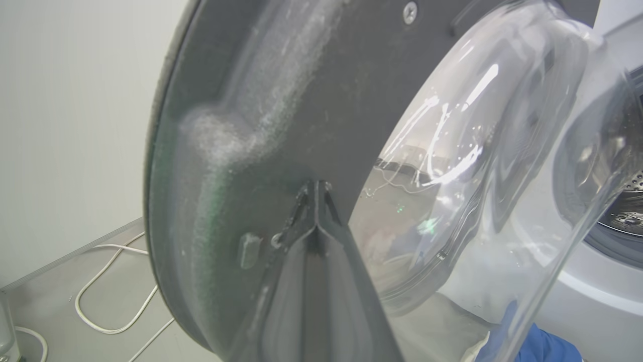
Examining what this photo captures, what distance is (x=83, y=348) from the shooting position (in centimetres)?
51.8

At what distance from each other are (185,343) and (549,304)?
774 millimetres

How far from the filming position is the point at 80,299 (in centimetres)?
61.2

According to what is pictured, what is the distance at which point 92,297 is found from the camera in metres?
0.620

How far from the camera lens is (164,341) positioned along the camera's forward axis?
54.8cm

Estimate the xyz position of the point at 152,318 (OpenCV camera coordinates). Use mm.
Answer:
(-413, 355, 591)

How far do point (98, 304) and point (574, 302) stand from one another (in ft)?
3.475

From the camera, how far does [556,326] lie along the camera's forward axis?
460 millimetres

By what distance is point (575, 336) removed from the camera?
0.444 meters

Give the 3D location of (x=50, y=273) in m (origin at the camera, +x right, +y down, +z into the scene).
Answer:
(-0.776, 0.286, 0.663)

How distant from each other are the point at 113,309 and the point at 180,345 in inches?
8.54

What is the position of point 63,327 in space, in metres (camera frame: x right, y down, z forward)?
(-0.618, 0.368, 0.549)

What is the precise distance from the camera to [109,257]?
727mm

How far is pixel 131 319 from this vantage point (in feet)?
1.912

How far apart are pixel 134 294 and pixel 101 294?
8.7 centimetres

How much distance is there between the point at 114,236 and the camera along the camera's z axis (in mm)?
754
